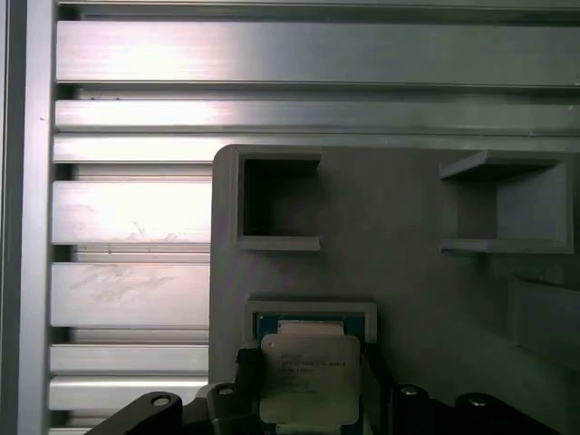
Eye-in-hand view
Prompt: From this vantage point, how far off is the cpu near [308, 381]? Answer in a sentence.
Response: The cpu near [308, 381] has a depth from the camera of 15.1 centimetres.

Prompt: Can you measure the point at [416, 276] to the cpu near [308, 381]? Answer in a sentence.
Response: A string stretched from the point at [416, 276] to the cpu near [308, 381] would measure 6.8 centimetres.

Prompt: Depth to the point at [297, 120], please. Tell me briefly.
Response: The point at [297, 120] sits 17.7 centimetres from the camera.

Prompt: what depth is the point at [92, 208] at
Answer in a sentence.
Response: The photo places the point at [92, 208] at a depth of 17.5 centimetres.

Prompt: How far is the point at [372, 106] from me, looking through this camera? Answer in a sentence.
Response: From where the picture was taken, the point at [372, 106] is about 17.8 centimetres away.

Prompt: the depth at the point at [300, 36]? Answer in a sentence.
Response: In camera coordinates, the point at [300, 36] has a depth of 17.7 centimetres.

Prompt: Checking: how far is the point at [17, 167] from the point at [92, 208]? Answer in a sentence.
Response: The estimated distance from the point at [92, 208] to the point at [17, 167] is 4.2 centimetres.

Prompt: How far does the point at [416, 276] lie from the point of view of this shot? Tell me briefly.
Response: The point at [416, 276] sits 16.8 centimetres from the camera.

